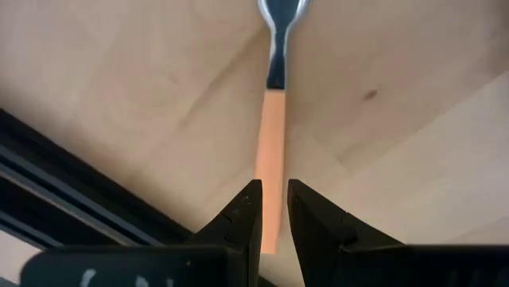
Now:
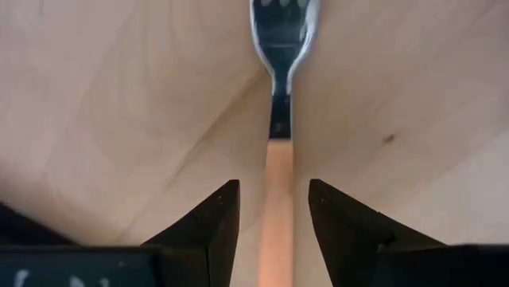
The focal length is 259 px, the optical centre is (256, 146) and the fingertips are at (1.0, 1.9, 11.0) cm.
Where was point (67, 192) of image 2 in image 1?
[96, 129]
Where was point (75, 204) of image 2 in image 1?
[101, 140]
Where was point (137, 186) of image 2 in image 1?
[153, 126]
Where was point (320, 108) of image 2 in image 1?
[313, 62]
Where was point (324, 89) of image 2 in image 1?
[318, 45]
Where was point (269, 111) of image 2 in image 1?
[268, 63]
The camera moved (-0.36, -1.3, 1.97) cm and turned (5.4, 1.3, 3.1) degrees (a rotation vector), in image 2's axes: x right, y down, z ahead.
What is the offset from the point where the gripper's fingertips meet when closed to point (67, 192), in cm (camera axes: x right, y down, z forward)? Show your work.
Match in image 1: (96, 129)
Lens distortion: small
Corrected for the turn = (96, 129) rotated by (-5.4, -1.3, -3.1) degrees = (88, 162)
Shift in y = 162 − 192 = -30 px
Pixels from centre = 162 − 146 = 16 px
Depth = (focal length × move down − pixels from centre × move ahead) ÷ shift = (259 × (-1.3) − 16 × 1.97) ÷ (-30) = (-336.7 − 31.52) ÷ (-30) = -368.22 ÷ (-30) = 12.3 cm
Right of the camera = (x − centre x) × depth ÷ focal length = (67 − 256) × 12.3 ÷ 259 = -9.0 cm
Down from the camera = (y − centre y) × depth ÷ focal length = (192 − 146) × 12.3 ÷ 259 = 2.2 cm
From the fingertips = (right, down, depth) − fingertips = (-9.0, 2.2, 12.3) − (1.0, 1.9, 11.0) = (-10.0, 0.3, 1.3) cm
Between the fingers? no
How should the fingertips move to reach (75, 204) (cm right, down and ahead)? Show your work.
Match in image 1: (101, 140)
Lens distortion: small
Corrected for the turn = (101, 140) rotated by (-5.4, -1.3, -3.1) degrees = (93, 173)
Shift in y = 173 − 204 = -31 px
Pixels from centre = 173 − 146 = 27 px
Depth = (focal length × move down − pixels from centre × move ahead) ÷ shift = (259 × (-1.3) − 27 × 1.97) ÷ (-31) = (-336.7 − 53.19) ÷ (-31) = -389.89 ÷ (-31) = 12.6 cm
Right of the camera = (x − centre x) × depth ÷ focal length = (75 − 256) × 12.6 ÷ 259 = -8.8 cm
Down from the camera = (y − centre y) × depth ÷ focal length = (204 − 146) × 12.6 ÷ 259 = 2.8 cm
From the fingertips = (right, down, depth) − fingertips = (-8.8, 2.8, 12.6) − (1.0, 1.9, 11.0) = (-9.8, 0.9, 1.6) cm
Between the fingers? no
